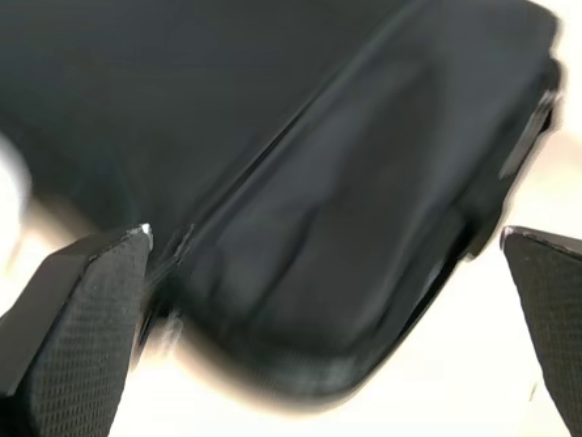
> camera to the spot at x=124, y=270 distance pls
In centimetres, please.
8.7 centimetres
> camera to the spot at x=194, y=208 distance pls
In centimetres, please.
18.0 centimetres
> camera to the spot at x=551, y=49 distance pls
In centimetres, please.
32.8 centimetres
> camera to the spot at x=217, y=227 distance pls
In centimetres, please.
18.0 centimetres
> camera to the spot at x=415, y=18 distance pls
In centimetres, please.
27.8 centimetres
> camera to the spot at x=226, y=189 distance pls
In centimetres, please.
18.8 centimetres
